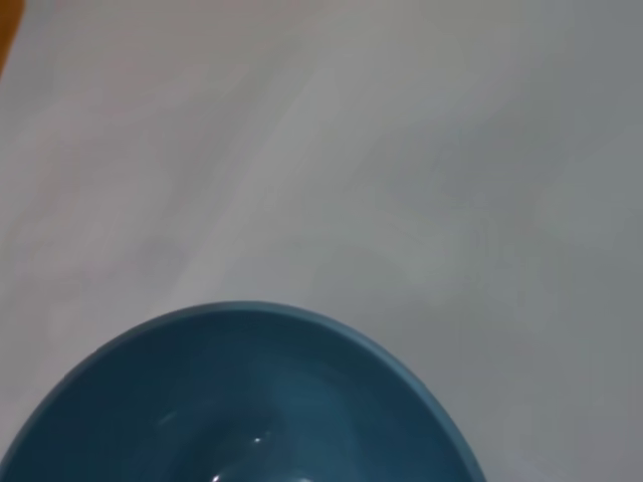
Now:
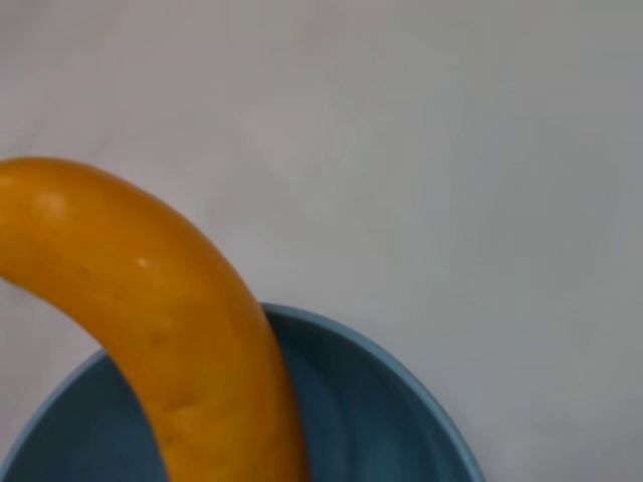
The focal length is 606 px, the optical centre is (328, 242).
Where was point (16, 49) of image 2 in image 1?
[161, 147]
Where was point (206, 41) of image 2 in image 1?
[327, 143]
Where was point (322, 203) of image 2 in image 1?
[433, 288]
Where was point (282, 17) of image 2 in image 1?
[395, 123]
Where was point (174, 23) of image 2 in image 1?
[299, 128]
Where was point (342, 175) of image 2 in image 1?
[452, 263]
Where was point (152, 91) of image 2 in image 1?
[278, 185]
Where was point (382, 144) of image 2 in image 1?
[490, 236]
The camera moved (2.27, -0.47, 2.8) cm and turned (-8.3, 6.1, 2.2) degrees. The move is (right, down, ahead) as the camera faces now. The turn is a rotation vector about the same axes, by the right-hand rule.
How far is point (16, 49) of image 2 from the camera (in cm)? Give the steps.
Match in image 1: (161, 147)
Lens distortion: small
Corrected for the turn = (161, 147) rotated by (8.3, -6.1, -2.2) degrees = (76, 57)
Disparity in x = 76 - 16 = 60 px
Pixels from centre = 76 - 328 = -252 px
Depth = (focal length * move right - pixels from centre * move ahead) / disparity = (606 * 2.27 - (-252) * 2.8) / 60 = (1375.62 - (-705.6)) / 60 = 2081.22 / 60 = 34.7 cm
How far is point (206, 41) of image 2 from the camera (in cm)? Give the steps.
Match in image 1: (327, 143)
Lens distortion: small
Corrected for the turn = (327, 143) rotated by (8.3, -6.1, -2.2) degrees = (255, 50)
Disparity in x = 255 - 206 = 49 px
Pixels from centre = 255 - 328 = -73 px
Depth = (focal length * move right - pixels from centre * move ahead) / disparity = (606 * 2.27 - (-73) * 2.8) / 49 = (1375.62 - (-204.4)) / 49 = 1580.02 / 49 = 32.2 cm
